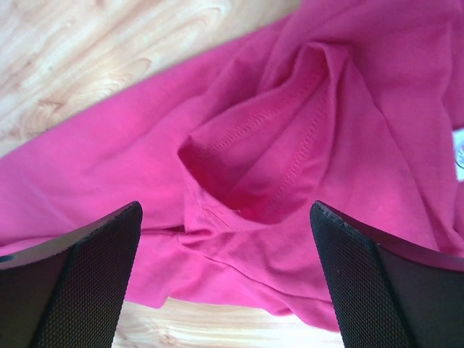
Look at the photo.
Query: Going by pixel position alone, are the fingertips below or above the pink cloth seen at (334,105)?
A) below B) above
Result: A
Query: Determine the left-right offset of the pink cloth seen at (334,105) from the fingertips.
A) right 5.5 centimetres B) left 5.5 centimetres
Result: A
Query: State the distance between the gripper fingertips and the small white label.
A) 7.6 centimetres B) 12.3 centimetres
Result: B
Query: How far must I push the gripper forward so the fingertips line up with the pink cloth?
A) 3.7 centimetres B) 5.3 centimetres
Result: A
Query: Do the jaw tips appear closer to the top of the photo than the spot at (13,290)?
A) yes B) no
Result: A
